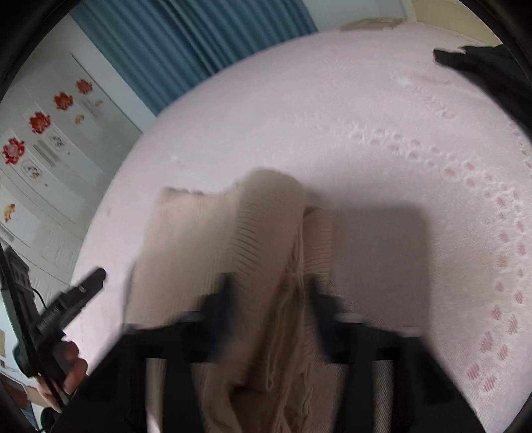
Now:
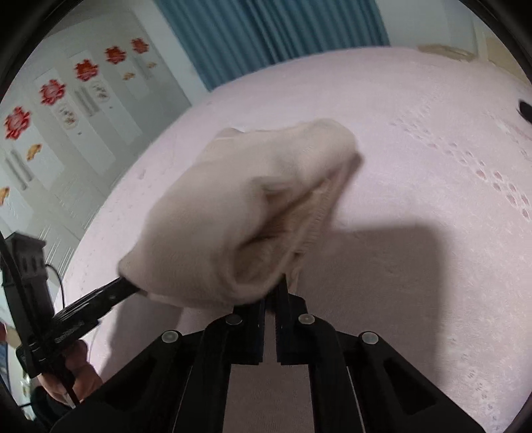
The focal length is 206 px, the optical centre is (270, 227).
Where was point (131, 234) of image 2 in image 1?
[110, 261]
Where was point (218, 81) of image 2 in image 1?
[162, 103]
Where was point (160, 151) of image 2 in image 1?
[120, 187]
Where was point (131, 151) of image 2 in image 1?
[96, 191]
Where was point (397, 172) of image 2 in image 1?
[278, 159]
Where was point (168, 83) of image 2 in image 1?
[117, 116]
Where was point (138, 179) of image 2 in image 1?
[107, 215]
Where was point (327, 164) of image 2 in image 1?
moved
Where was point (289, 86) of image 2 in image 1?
[214, 102]
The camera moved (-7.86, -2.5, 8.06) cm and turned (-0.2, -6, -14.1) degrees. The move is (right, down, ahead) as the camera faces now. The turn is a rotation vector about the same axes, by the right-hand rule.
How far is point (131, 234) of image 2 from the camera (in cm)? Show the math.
In image 1: (110, 261)
Lens distortion: too large to triangulate
Estimated depth ≈ 33.5 cm
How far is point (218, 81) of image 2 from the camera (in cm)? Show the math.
In image 1: (162, 103)
Lens distortion: too large to triangulate
Estimated depth ≈ 172.2 cm
